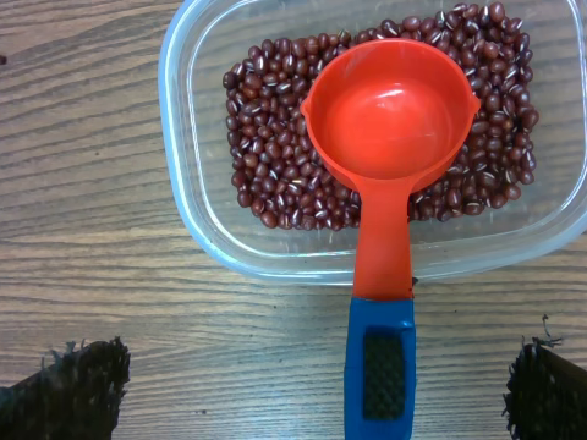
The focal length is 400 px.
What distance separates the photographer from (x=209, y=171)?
227 mm

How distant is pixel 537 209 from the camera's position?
0.20m

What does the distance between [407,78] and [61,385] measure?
0.509 feet

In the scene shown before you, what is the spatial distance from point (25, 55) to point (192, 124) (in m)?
0.16

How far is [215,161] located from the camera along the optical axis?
225 mm

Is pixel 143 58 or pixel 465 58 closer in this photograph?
pixel 465 58

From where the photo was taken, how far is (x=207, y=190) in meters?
0.23

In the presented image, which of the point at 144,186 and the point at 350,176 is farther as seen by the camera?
the point at 144,186

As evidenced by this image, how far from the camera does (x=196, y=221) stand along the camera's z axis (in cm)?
15.1

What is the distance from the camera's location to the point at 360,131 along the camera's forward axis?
16.6 centimetres

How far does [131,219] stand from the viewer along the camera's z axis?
0.24 metres

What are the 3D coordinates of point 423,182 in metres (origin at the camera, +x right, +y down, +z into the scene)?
(0.048, -0.014, 0.143)

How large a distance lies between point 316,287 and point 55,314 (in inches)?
6.42

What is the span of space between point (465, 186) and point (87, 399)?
15.7 centimetres

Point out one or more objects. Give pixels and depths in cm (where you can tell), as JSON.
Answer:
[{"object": "beans", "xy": [267, 136], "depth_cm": 17.9}, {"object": "clear tub", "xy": [181, 183]}, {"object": "red scoop", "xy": [394, 122], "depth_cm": 16.5}]

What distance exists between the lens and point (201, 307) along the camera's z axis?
0.773ft

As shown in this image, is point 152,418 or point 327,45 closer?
point 327,45

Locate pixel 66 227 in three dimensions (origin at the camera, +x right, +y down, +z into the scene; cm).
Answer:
(-13.5, 0.5, 24.7)
